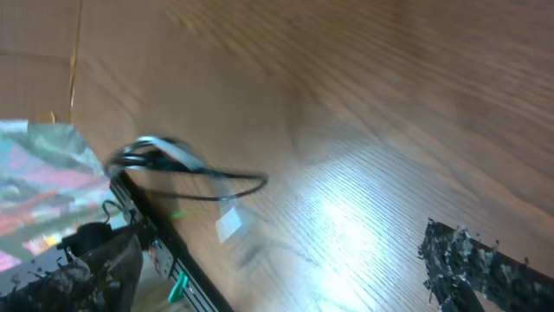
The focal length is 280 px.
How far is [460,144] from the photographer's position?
0.850ft

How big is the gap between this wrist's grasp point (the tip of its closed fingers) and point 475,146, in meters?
0.245

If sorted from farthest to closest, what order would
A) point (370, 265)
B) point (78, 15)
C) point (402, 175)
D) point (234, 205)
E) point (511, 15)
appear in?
point (78, 15), point (234, 205), point (370, 265), point (402, 175), point (511, 15)

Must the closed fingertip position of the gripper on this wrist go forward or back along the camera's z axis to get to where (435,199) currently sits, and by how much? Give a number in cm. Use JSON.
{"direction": "forward", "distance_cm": 18.2}

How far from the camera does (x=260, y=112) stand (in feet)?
1.325

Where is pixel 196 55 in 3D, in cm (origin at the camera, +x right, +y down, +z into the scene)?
(-13.4, -17.0, 47.8)

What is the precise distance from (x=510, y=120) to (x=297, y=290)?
1.053 feet

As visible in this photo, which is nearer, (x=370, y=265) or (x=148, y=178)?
(x=370, y=265)

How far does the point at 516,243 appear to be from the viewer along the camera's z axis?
242 mm

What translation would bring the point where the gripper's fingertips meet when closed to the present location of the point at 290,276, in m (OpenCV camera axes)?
(0.023, 0.140, 0.308)

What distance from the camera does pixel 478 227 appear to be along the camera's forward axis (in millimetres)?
257

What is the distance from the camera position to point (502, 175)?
242 millimetres

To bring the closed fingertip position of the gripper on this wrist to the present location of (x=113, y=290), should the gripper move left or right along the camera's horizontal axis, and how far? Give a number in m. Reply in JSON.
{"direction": "left", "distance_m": 0.048}

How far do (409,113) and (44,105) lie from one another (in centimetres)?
99.9

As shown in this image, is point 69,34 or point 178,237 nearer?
point 178,237

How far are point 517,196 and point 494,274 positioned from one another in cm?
23.3

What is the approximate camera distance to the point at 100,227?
0.521 m

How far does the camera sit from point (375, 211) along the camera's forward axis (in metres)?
0.315

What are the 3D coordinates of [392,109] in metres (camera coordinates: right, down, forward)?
(0.123, -0.047, 0.293)

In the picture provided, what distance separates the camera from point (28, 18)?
27.53 inches

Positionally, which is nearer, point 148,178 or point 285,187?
point 285,187

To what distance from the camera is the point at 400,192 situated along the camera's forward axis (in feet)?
0.974

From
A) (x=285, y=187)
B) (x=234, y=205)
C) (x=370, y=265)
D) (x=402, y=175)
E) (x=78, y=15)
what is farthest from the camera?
(x=78, y=15)

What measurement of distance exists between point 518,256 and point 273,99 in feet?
1.000

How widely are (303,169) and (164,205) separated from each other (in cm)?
36.5

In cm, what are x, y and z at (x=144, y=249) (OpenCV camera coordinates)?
(-26.6, 19.4, 57.5)
